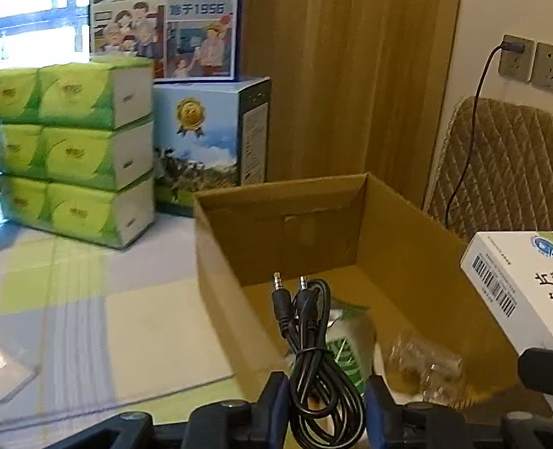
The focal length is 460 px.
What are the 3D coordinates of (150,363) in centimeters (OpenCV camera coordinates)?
(-12.7, 13.3, 42.9)

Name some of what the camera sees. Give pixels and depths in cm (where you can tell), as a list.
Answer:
- open cardboard box (239, 275)
- green packet (348, 343): 38.3 cm
- checked tablecloth (91, 325): 47.1 cm
- coiled black audio cable (316, 374)

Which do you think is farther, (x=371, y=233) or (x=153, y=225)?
(x=153, y=225)

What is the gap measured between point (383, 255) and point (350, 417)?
1.332ft

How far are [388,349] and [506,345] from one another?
135 millimetres

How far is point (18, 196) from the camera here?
0.633m

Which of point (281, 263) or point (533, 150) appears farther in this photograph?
point (533, 150)

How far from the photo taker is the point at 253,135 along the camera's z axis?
66.8cm

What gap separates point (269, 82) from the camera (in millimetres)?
684

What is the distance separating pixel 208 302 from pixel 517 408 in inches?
12.69

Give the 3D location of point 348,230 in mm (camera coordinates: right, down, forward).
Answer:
(87, 6, 560)

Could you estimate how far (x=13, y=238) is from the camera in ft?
2.063

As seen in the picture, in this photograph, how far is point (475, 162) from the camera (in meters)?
0.847

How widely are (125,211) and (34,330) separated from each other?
8.04 inches

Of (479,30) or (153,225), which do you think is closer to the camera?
(153,225)

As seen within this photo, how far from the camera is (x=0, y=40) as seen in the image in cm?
137.5

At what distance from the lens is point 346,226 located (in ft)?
1.829

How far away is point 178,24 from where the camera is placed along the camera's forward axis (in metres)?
0.598
